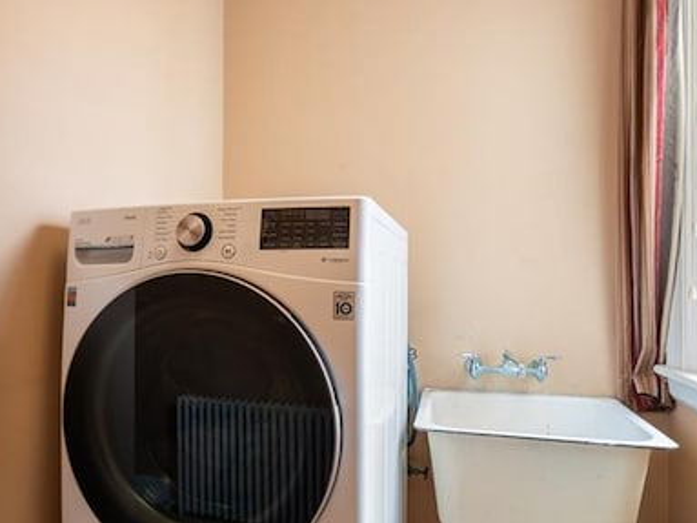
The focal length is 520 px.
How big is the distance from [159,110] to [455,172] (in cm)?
104

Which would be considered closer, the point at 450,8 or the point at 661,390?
the point at 661,390

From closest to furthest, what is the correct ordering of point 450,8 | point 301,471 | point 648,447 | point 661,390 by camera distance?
point 301,471, point 648,447, point 661,390, point 450,8

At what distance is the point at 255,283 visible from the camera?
934 mm

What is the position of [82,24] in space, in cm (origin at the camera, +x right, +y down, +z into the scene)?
(-66, -59, 124)

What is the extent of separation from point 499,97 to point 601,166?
0.41 m

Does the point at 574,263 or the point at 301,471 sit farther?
the point at 574,263

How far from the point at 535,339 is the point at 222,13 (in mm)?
1761

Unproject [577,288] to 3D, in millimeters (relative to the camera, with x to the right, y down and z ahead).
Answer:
(757, 93, 1798)

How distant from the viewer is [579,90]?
183 cm

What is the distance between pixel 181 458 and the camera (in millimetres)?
979

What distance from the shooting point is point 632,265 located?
1.66 m

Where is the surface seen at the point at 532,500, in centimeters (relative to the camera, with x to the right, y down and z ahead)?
(44, 58, 129)

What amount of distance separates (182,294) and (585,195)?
1.42m

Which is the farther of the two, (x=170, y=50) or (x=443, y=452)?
(x=170, y=50)

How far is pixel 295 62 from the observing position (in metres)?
2.05

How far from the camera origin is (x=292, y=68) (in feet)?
6.73

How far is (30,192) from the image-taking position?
3.47 ft

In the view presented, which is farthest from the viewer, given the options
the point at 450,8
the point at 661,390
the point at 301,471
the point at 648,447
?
the point at 450,8

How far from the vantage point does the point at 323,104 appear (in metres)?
2.01

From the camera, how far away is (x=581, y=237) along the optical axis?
1.81 metres

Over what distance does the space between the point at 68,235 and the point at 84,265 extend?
16cm

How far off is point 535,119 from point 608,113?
22cm
